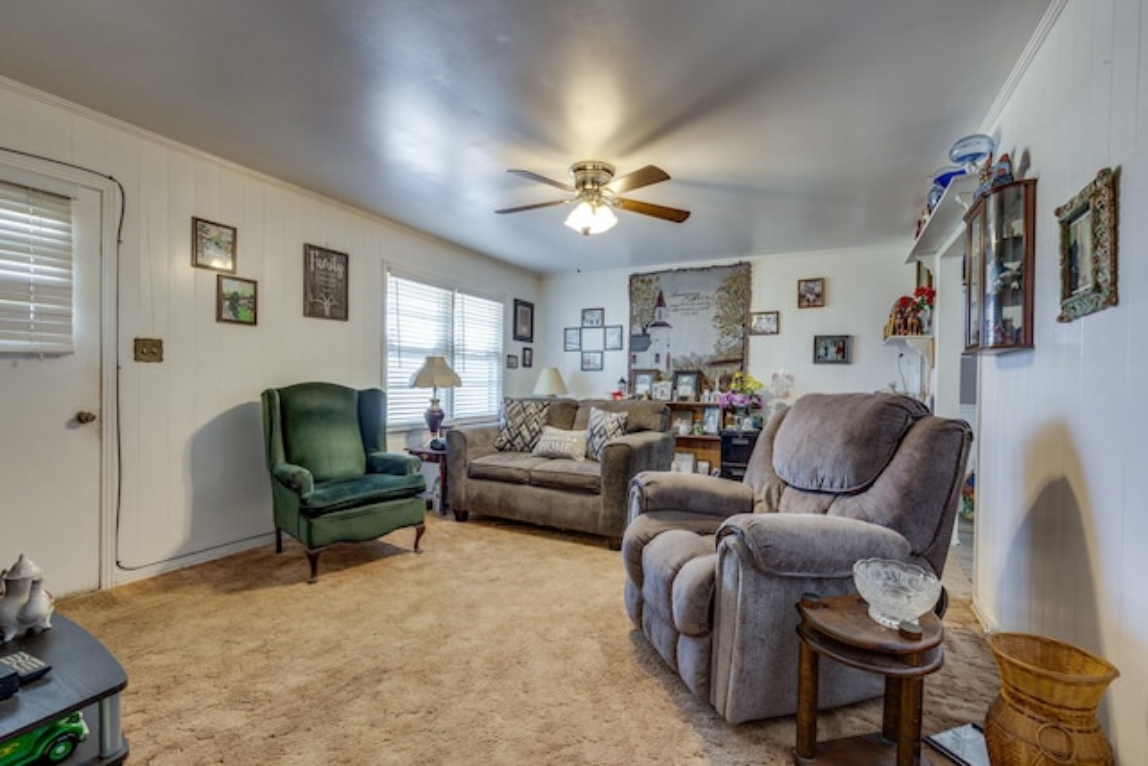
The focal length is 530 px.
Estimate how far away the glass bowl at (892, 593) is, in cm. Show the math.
Opposite edges: (853, 583), (941, 584)
Actual size ~ 22.3 cm
Apparent size = sqrt((941 - 853)**2 + (584 - 583)**2) = 88 px
Distance from the camera = focal length * actual size / apparent size = 530 * 22.3 / 88 = 134.3 cm
